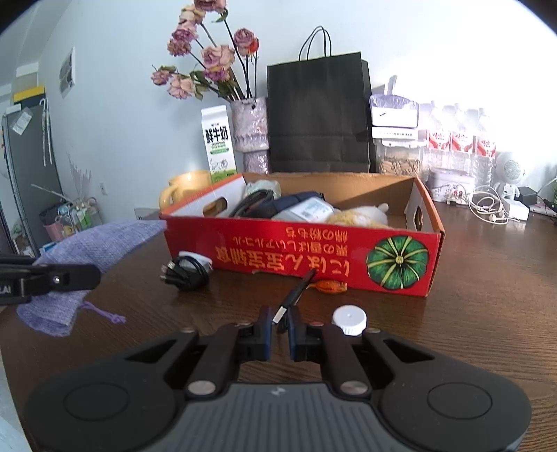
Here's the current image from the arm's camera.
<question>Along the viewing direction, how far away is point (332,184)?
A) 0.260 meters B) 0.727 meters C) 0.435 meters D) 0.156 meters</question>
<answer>C</answer>
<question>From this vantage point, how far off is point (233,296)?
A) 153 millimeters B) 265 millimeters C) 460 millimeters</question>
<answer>B</answer>
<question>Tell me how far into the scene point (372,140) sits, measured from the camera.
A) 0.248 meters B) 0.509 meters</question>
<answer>B</answer>
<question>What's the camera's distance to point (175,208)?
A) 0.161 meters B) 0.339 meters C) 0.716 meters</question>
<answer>B</answer>
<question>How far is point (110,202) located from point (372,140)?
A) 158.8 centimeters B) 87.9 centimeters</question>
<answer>A</answer>
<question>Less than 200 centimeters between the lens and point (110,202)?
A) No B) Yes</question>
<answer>B</answer>
